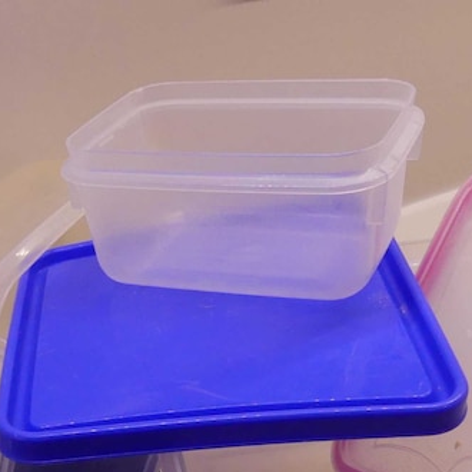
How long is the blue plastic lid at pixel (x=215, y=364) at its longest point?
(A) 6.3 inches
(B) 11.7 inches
(A)
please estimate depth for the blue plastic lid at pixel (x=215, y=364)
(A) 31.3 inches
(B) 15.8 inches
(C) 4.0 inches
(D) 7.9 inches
(B)
